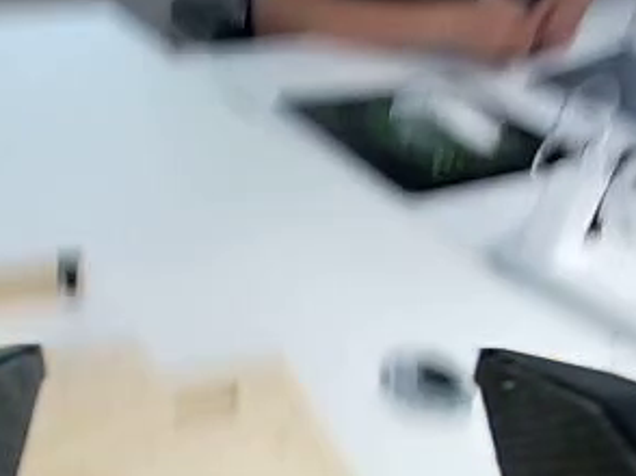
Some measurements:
the surface at column 632, row 455 depth (meters): 0.06
the surface at column 457, row 338 depth from viewpoint (meters): 0.47
the surface at column 429, row 347 camera depth (meters): 0.46
